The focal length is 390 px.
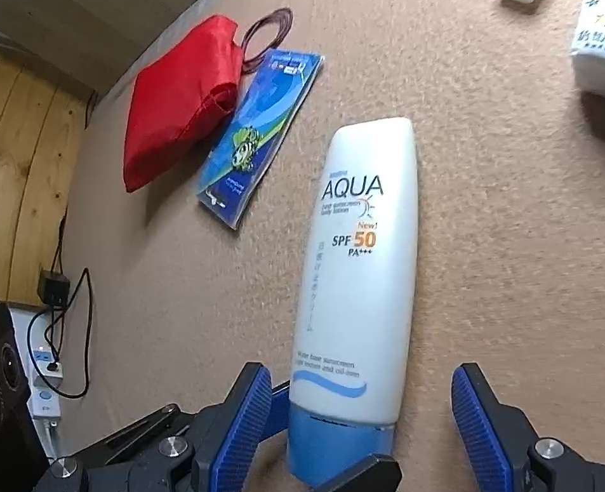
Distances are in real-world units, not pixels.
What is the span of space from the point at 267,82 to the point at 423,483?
0.759 feet

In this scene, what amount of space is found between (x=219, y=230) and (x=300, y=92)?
0.10 metres

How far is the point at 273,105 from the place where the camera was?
8.75 inches

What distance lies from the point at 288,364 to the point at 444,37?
17.2 centimetres

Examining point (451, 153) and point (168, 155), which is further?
point (168, 155)

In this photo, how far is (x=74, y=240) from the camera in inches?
20.44

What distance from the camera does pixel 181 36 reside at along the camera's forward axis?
39.3cm

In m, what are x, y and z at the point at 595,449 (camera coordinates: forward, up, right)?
(0.085, -0.064, 0.091)

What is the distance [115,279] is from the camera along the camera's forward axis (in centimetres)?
35.8

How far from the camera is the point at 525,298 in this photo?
11.4 cm

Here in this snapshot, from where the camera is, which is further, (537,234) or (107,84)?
(107,84)

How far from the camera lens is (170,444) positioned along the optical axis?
0.08 meters

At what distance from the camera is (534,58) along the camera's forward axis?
12.4 centimetres

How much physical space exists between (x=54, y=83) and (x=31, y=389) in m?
0.54

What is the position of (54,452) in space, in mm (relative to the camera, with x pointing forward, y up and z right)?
(484, -324, -426)

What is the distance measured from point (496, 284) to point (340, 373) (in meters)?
0.06

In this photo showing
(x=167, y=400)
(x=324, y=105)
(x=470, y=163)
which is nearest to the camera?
(x=470, y=163)

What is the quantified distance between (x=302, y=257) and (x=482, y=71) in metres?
0.12

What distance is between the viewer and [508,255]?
0.398 feet

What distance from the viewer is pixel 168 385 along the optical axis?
256mm

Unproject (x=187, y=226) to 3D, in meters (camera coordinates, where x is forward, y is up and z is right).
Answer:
(0.271, 0.014, -0.082)

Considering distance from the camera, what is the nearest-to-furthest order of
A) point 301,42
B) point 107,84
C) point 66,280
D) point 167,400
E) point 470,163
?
1. point 470,163
2. point 301,42
3. point 167,400
4. point 66,280
5. point 107,84
